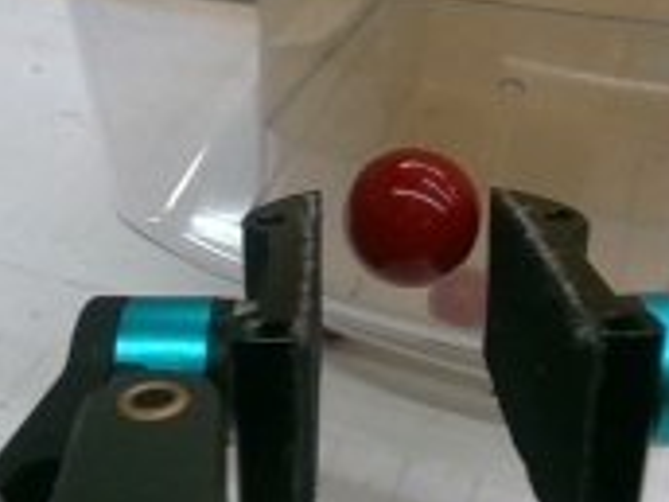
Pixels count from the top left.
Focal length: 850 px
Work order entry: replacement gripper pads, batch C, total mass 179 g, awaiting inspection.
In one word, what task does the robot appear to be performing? Grasping
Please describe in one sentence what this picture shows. A glossy red ball is positioned between the two black jaws of a gripper, with a clear plastic container behind it on a pale surface.
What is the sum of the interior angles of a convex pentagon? The interior angles of a convex pentagon sum to 540 degrees.
Where along the depth axis is the small red ball knob at [414, 215], counting from the camera? 11.9cm.
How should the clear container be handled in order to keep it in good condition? It should be lifted gently and kept away from abrasive surfaces, as clear plastic scratches easily.
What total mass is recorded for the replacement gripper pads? 179 g
